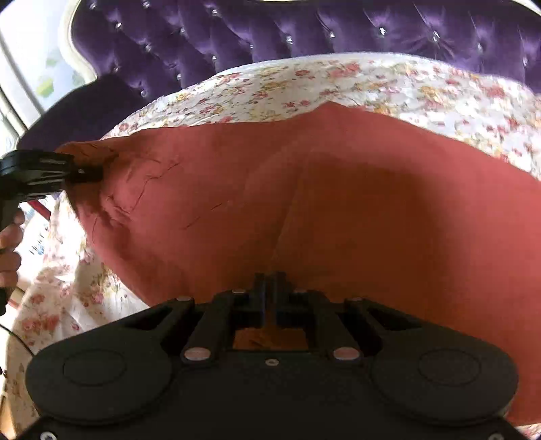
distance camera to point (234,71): 465mm.
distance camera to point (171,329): 66mm.
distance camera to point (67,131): 416mm.
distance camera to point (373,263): 143mm.
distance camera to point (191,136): 275mm.
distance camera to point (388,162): 179mm.
